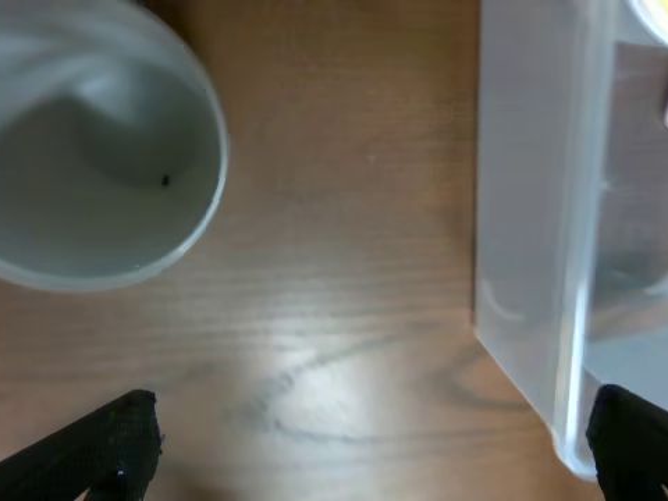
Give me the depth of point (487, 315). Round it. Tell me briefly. Roughly 24 cm.
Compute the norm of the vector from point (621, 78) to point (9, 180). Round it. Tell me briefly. ~28 cm
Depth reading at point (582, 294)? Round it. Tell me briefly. I'd say 15 cm.
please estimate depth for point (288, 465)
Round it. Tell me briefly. Estimated at 26 cm.
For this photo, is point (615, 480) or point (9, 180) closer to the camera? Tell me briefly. Point (615, 480), it seems.
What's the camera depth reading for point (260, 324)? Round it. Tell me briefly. Depth: 24 cm.
